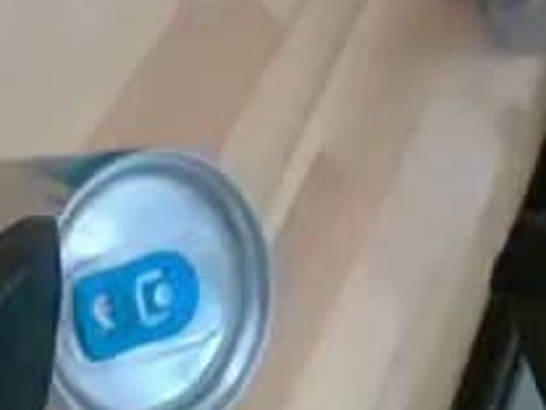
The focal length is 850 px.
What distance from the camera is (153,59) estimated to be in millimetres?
316

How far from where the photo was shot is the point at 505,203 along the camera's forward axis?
1.570 feet

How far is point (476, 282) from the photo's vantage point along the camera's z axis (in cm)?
45.8

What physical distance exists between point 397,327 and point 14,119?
215mm

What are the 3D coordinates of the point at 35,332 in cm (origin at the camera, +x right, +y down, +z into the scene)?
(-2.7, 1.4, 9.5)

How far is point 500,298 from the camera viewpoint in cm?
46.2

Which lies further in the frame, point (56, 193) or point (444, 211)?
point (444, 211)

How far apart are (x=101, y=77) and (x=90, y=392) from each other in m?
0.178

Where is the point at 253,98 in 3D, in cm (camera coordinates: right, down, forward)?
(-0.9, -4.4, 35.1)

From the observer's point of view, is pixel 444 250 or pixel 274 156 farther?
pixel 444 250

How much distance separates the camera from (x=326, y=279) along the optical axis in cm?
38.1

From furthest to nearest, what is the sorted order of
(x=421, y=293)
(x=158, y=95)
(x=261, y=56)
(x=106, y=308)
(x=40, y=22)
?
(x=421, y=293), (x=261, y=56), (x=158, y=95), (x=40, y=22), (x=106, y=308)

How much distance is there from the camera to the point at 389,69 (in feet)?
1.358

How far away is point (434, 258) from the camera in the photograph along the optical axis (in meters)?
0.434

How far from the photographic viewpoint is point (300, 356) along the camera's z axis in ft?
1.208

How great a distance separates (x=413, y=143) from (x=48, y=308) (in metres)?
0.341

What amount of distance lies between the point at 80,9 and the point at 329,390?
0.194 metres

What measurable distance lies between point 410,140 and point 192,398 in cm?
28.8

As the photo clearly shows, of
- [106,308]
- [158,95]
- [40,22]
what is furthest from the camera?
[158,95]

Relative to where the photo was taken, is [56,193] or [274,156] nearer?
[56,193]

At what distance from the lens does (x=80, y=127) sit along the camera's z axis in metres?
0.294

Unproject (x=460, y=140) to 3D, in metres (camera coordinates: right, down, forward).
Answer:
(0.096, -0.034, 0.453)

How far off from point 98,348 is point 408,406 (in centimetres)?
29.8
